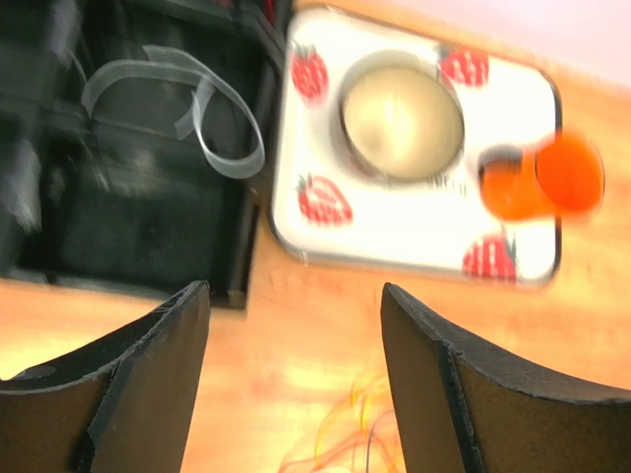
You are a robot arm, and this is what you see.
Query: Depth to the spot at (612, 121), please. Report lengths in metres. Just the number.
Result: 0.587
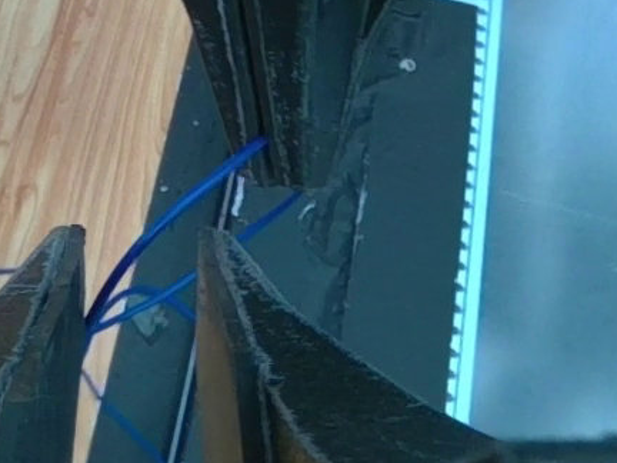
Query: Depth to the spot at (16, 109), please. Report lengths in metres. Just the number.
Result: 0.421
